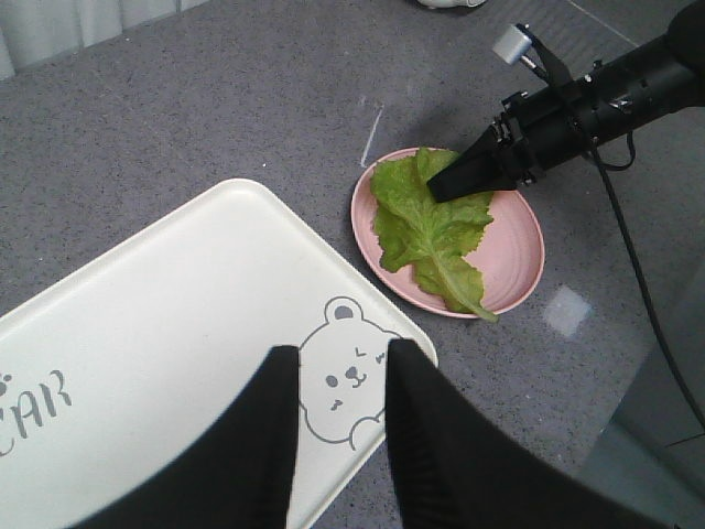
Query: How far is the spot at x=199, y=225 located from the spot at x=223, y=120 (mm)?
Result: 137 millimeters
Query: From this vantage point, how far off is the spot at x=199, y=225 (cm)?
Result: 48.8 centimeters
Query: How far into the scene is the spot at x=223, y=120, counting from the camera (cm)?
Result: 56.8 centimeters
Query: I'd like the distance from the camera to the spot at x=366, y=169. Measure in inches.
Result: 22.7 inches
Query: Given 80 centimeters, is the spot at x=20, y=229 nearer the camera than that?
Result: yes
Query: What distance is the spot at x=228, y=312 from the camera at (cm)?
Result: 44.9 centimeters
